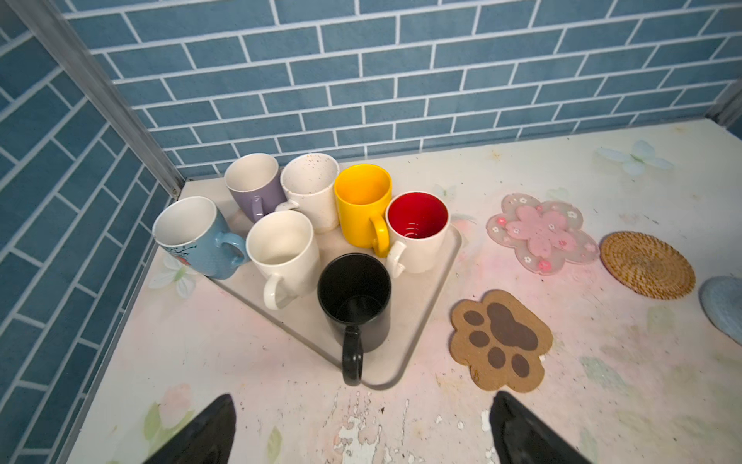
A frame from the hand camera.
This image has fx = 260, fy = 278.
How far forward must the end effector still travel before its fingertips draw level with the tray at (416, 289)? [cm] About 25.0 centimeters
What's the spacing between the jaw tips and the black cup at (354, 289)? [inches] About 10.3 inches
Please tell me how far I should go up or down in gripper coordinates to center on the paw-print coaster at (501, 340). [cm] Down by 16.1 centimeters
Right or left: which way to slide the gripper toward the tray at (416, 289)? Right
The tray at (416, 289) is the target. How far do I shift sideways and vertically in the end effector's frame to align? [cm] Right by 7.8 centimeters, down by 13.4 centimeters
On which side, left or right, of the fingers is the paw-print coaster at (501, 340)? Right
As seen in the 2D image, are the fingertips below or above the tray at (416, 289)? Below
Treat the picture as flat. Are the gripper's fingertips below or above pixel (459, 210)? Below
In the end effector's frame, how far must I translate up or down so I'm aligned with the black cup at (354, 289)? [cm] Down by 12.0 centimeters
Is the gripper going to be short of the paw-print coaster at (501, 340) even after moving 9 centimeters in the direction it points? Yes
